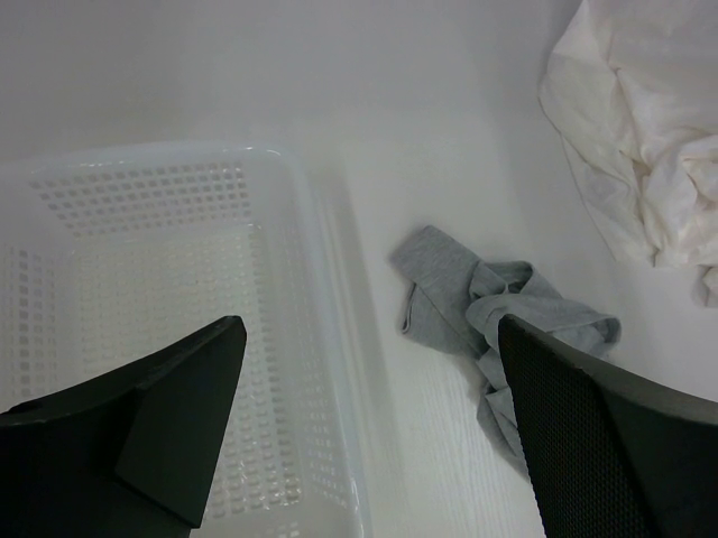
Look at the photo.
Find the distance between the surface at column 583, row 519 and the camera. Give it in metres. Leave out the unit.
0.090
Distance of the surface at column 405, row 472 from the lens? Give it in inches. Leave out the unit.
16.2
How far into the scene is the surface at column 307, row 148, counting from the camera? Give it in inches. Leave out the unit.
19.0
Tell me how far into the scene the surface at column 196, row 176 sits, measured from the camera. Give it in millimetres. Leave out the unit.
371
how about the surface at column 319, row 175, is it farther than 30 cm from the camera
Yes.
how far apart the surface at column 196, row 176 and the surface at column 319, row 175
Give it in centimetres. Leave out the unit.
14.3
